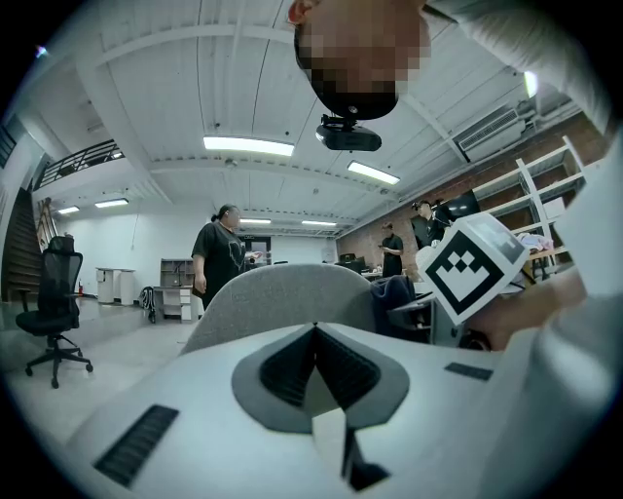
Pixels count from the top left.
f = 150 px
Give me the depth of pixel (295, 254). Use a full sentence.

Pixel (295, 254) appears at a camera distance of 550.7cm.

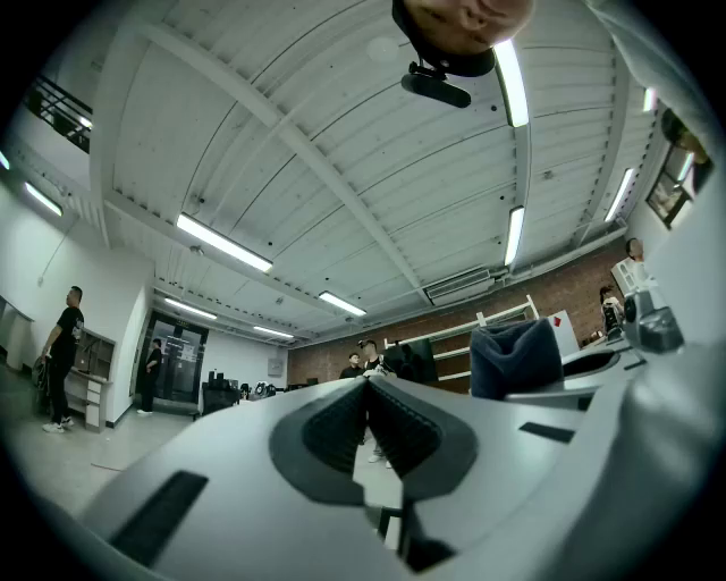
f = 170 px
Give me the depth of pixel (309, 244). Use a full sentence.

Pixel (309, 244) appears at a camera distance of 237.5cm.

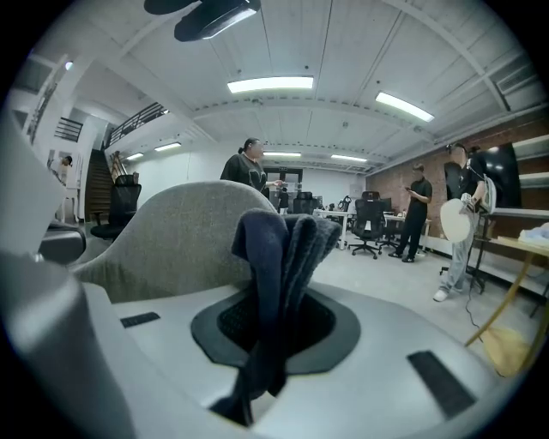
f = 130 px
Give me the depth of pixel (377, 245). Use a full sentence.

Pixel (377, 245) appears at a camera distance of 287.6cm.

